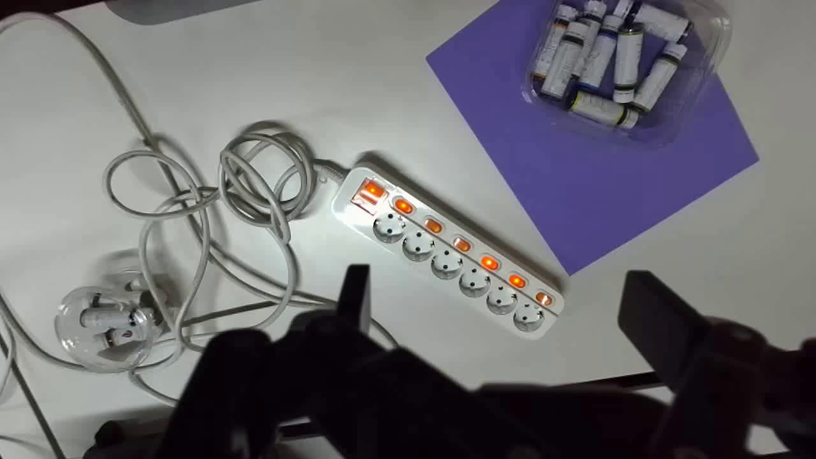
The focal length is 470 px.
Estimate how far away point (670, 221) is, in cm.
59.0
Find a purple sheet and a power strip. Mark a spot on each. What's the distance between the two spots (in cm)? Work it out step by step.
Purple sheet: pixel (596, 189), depth: about 57.5 cm
Power strip: pixel (451, 257), depth: about 57.9 cm
Difference in the image plane: about 19.6 cm
Depth difference = 57.9 - 57.5 = 0.4 cm
Distance = sqrt(difference in the image plane^2 + depth difference^2) = sqrt(19.6^2 + 0.4^2) = 19.6 cm
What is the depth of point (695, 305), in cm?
62.7
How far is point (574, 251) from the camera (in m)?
0.601
